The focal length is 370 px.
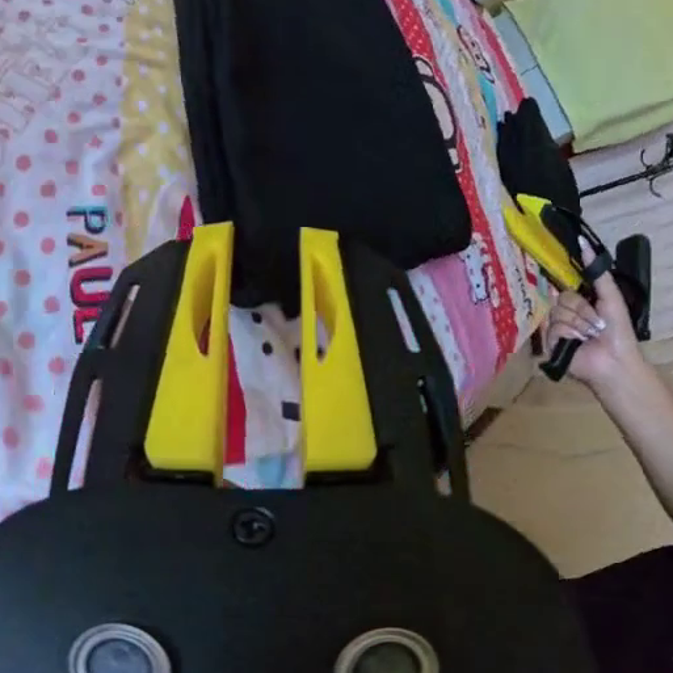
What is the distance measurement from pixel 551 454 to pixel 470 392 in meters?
1.26

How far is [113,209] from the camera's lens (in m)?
0.17

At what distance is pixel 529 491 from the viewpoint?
1215mm

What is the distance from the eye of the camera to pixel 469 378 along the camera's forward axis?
1.366 ft

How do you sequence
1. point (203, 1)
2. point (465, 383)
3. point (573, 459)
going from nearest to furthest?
point (203, 1) → point (465, 383) → point (573, 459)

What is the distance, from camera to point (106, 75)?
15.8 centimetres

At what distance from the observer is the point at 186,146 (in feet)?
0.66

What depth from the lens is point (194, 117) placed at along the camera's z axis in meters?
0.19

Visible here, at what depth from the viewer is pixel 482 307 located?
46.6 cm

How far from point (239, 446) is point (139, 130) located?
0.652 feet

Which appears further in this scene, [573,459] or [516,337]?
[573,459]

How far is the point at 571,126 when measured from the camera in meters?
1.62

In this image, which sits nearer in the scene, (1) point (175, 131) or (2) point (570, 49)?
(1) point (175, 131)

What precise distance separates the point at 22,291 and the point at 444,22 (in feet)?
2.99

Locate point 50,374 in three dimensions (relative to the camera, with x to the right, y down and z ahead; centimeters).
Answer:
(-13.2, 2.6, 14.5)

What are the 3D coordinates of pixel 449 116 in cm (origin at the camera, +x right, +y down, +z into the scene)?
(19.8, -34.3, 52.6)

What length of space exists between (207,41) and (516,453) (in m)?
1.69

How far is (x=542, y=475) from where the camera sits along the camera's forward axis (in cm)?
127.1

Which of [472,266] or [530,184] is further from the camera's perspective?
[530,184]

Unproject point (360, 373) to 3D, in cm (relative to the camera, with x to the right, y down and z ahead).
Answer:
(0.5, 0.8, 8.4)

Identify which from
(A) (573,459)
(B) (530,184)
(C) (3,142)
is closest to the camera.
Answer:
(C) (3,142)

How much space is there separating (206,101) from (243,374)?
0.17 meters

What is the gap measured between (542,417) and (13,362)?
2.00 metres
